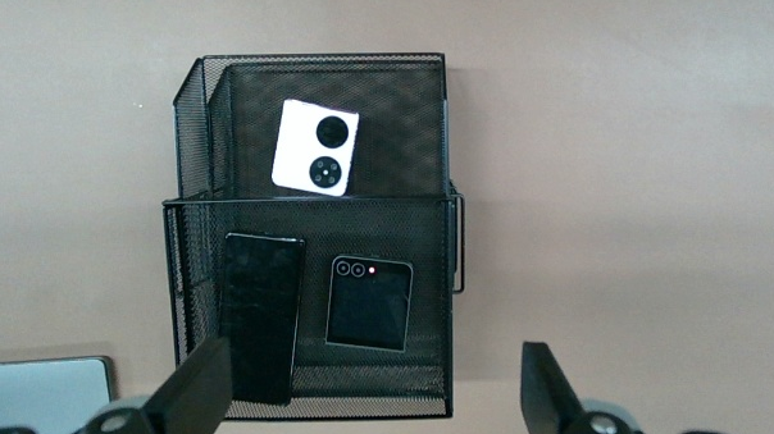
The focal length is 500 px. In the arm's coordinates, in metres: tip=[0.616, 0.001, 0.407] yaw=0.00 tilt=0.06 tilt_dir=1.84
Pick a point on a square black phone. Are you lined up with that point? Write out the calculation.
Square black phone: at (263, 264)
Spot straight below the gripper: (406, 203)
Offset right in the image ≈ -0.126 m
Offset up in the image ≈ -0.038 m
Image right, in the arm's axes = (cos(yaw), sin(yaw)) = (cos(0.00), sin(0.00)) = (1.000, 0.000)
Image up, in the arm's axes = (-sin(yaw), cos(yaw)) = (0.000, 1.000)
Move = offset right × image right + offset up × image up = -0.126 × (1.000, 0.000) + (-0.038) × (0.000, 1.000) = (-0.126, -0.038) m
Goal = tip + move = (0.616, 0.001) + (-0.126, -0.038) = (0.490, -0.037) m
Distance to move = √((-0.126)² + (-0.038)²) = 0.132 m
Lined up (within 0.02 m)? 0.132 ≥ 0.02, so no
